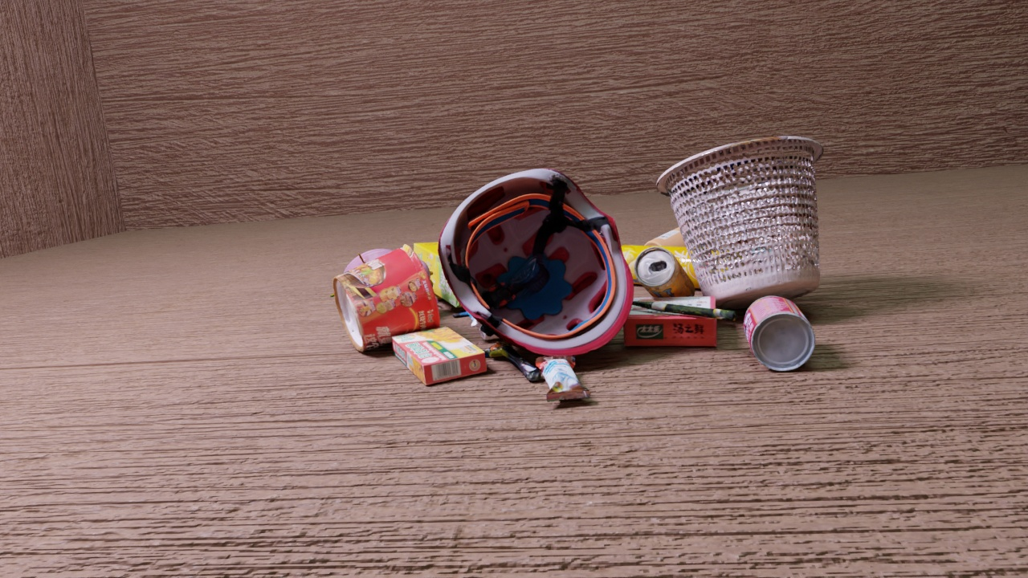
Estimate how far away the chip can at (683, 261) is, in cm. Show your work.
Opposite edges: (622, 246), (699, 288)
True size across the line of sight ≈ 14.6 cm
Apparent size = √((699 − 622)² + (288 − 246)²) = 88 px
Focal length ≈ 740 px
Depth = focal length × true size ÷ apparent size = 740 × 14.6 ÷ 88 = 122.8 cm
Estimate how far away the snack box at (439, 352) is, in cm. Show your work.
Opposite edges: (404, 363), (482, 349)
True size across the line of sight ≈ 9.9 cm
Apparent size = √((482 − 404)² + (363 − 349)²) = 79 px
Depth = focal length × true size ÷ apparent size = 740 × 9.9 ÷ 79 = 92.7 cm
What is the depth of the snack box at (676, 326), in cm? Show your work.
Opposite edges: (625, 321), (717, 323)
True size across the line of sight ≈ 11.6 cm
Apparent size = √((717 − 625)² + (323 − 321)²) = 92 px
Depth = focal length × true size ÷ apparent size = 740 × 11.6 ÷ 92 = 93.3 cm
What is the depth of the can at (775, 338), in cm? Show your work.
Opposite edges: (778, 296), (778, 371)
True size across the line of sight ≈ 8.4 cm
Apparent size = 371 − 296 = 75 px
Depth = focal length × true size ÷ apparent size = 740 × 8.4 ÷ 75 = 82.9 cm
